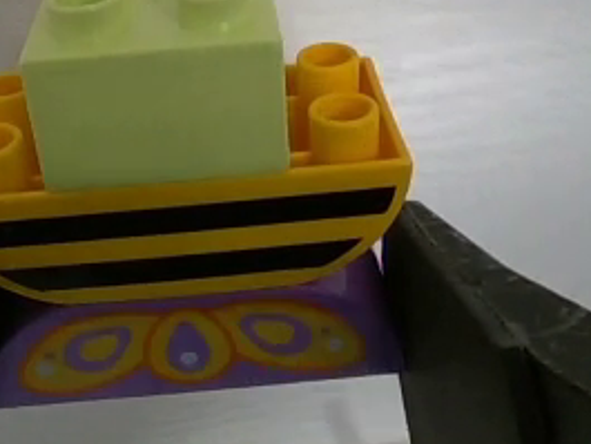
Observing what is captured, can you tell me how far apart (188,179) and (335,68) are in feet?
0.090

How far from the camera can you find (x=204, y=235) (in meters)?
0.120

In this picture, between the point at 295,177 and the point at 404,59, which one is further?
the point at 404,59

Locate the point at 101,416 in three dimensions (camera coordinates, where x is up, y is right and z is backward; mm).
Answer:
(-44, -44, -201)

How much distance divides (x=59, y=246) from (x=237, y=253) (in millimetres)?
25

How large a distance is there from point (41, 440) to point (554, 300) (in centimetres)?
13.8

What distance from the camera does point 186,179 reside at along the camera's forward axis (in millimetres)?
114

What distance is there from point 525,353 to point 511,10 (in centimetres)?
11.4

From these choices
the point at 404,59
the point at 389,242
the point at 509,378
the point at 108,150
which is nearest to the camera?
the point at 509,378

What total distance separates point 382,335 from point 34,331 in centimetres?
5.1

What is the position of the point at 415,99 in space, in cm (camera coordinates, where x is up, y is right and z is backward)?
(2.6, 2.5, -18.4)

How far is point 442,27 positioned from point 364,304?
74 millimetres

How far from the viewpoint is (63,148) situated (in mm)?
111

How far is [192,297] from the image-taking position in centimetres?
13.0

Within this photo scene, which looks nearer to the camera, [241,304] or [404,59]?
[241,304]

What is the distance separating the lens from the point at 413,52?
179mm

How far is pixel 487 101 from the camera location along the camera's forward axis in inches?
7.43

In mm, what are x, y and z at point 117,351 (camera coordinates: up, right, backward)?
(-19, -27, -131)

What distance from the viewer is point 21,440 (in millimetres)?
199

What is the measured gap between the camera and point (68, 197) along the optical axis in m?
0.115

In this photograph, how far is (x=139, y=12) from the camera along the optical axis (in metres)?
0.111

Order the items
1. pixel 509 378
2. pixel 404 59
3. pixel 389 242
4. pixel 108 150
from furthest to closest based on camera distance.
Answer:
1. pixel 404 59
2. pixel 389 242
3. pixel 108 150
4. pixel 509 378

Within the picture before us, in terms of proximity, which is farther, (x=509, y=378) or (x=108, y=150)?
(x=108, y=150)
